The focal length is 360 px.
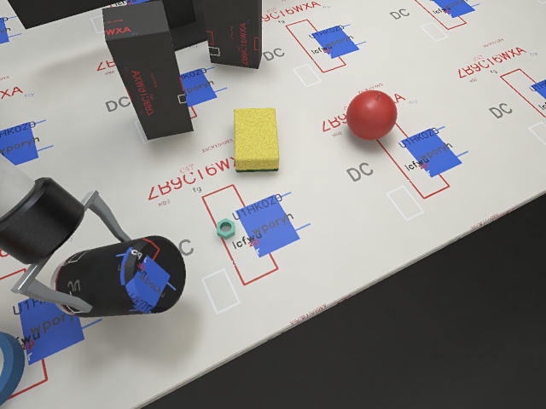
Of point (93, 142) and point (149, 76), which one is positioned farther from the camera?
point (93, 142)

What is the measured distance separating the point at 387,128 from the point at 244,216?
0.893ft

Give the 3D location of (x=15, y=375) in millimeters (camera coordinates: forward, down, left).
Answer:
(432, 203, 306)

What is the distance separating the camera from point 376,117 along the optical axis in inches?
22.59

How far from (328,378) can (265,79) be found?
0.806 meters

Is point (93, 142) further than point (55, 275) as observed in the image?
Yes

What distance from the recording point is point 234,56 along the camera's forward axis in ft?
2.278

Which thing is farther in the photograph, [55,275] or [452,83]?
[452,83]

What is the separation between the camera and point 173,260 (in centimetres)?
40.3

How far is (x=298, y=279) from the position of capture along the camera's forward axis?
20.16 inches

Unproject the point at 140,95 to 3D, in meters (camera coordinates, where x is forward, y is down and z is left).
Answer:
(0.535, -0.161, 0.195)

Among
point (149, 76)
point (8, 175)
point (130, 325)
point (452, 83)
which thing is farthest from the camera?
point (452, 83)

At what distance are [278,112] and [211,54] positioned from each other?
0.592 feet

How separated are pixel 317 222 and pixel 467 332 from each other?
0.813 meters

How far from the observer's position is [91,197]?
0.409 meters

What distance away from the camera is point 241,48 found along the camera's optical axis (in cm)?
67.5

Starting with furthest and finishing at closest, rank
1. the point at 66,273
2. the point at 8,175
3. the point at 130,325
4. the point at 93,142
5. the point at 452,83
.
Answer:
the point at 452,83 → the point at 93,142 → the point at 130,325 → the point at 66,273 → the point at 8,175

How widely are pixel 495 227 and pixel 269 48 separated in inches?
39.71

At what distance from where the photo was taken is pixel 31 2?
606mm

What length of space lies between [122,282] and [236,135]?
0.310 meters

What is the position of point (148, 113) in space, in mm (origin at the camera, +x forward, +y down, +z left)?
(570, -143, 196)

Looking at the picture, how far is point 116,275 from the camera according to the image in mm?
361

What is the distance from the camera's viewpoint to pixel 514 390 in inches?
39.70
